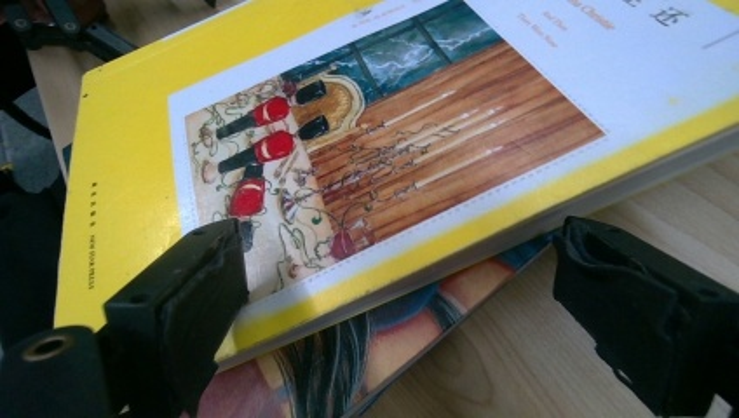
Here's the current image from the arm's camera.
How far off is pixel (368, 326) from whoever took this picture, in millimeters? 102 millimeters, roughly.
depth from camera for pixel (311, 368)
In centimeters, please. About 10.1 centimeters from the camera.
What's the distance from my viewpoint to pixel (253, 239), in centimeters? Roughly 9.4 centimeters from the viewpoint.
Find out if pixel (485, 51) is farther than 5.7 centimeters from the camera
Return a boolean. true
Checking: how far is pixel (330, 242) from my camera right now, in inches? About 3.9 inches from the camera.
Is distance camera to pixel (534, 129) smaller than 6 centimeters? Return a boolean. false
